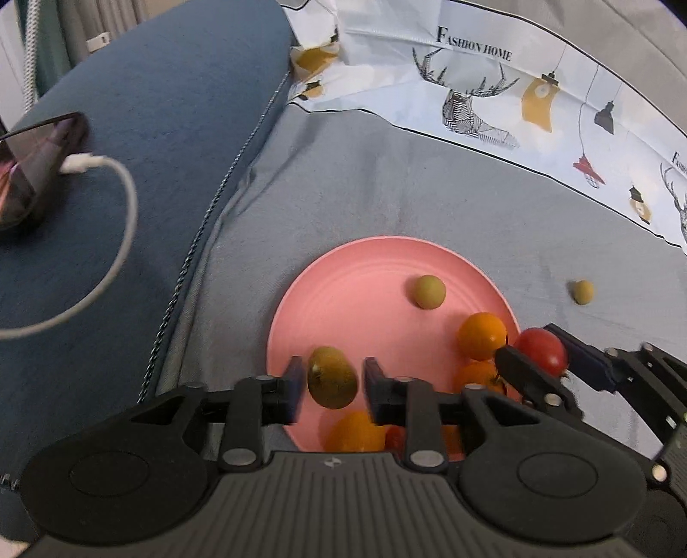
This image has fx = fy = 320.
Check: point (421, 210) nearer than 10 centimeters to camera?
No
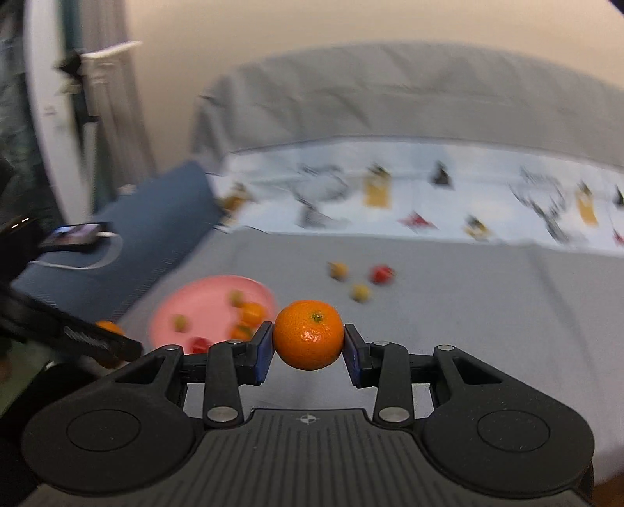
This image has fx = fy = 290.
Check: point (428, 34) nearer than 110 centimeters to camera?
Yes
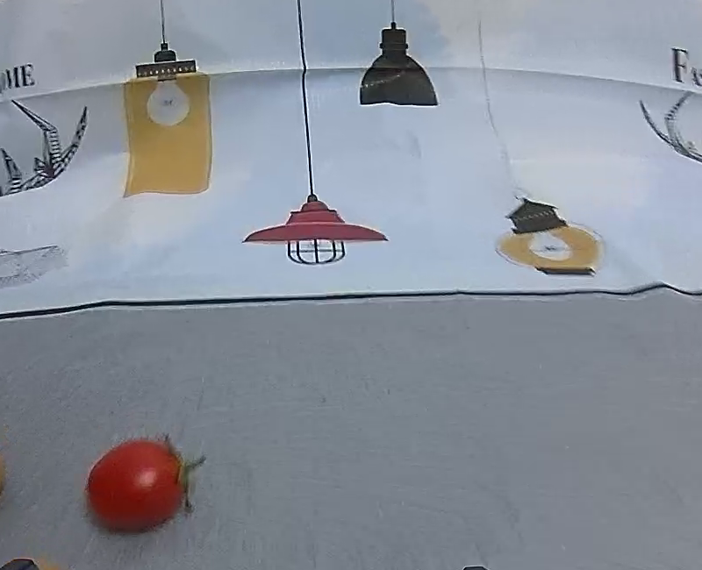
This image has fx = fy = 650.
Check: point (321, 446) nearer than 20 centimeters to camera?
No
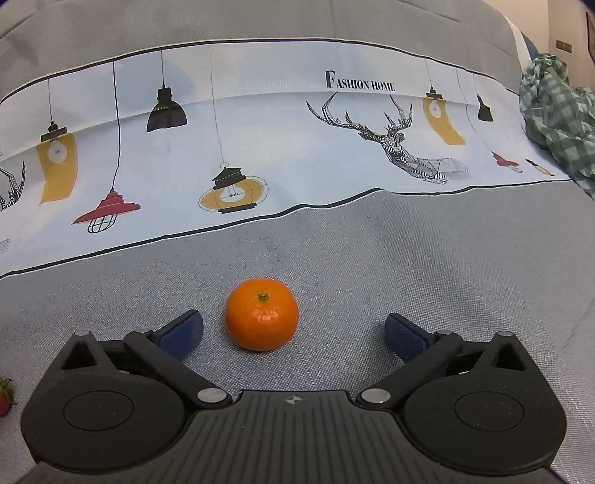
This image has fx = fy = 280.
Check: point (134, 237) nearer than 40 centimeters to camera?
Yes
